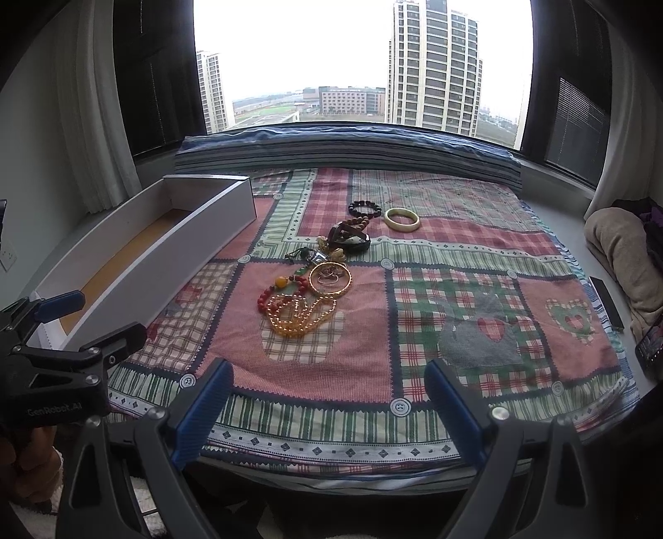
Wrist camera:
1. Please tell me the depth of the spot at pixel (148, 403) as seen from the camera. (in millimetres) Answer in JSON.
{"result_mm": 235}
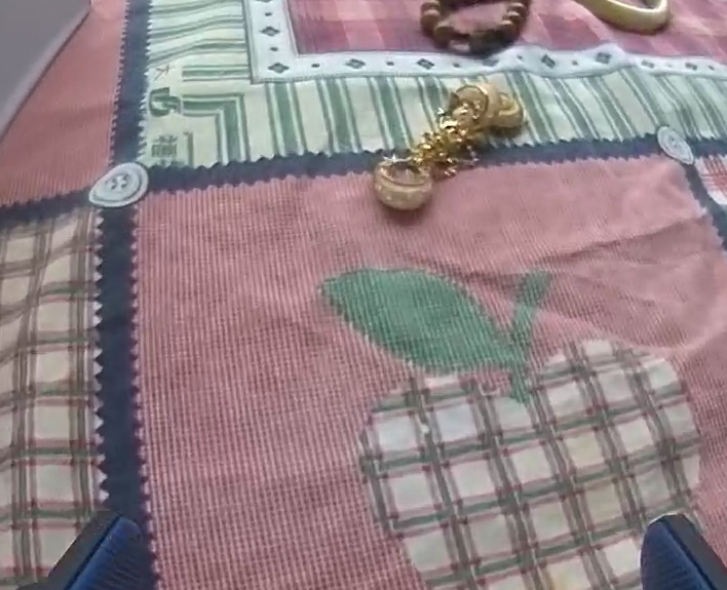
2. Please tell me the depth of the spot at pixel (560, 508) as seen from the camera. (in millimetres) Answer in JSON.
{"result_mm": 173}
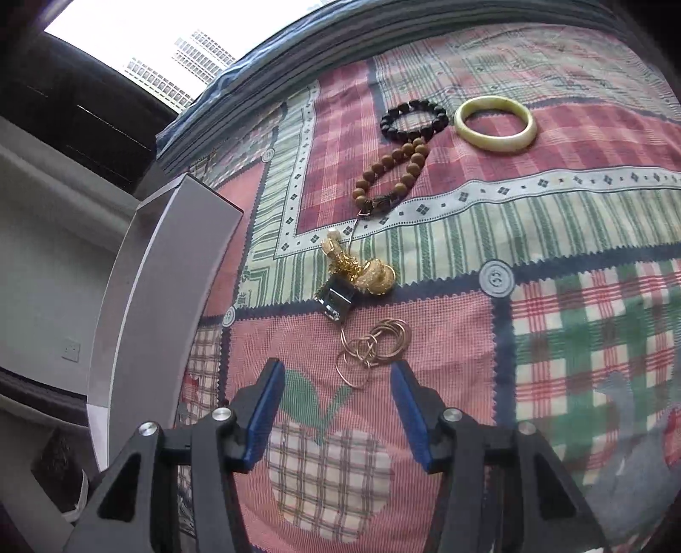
3. Please tell me the depth of the spot at pixel (371, 451) as seen from the camera. (in millimetres) Answer in JSON.
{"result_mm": 144}
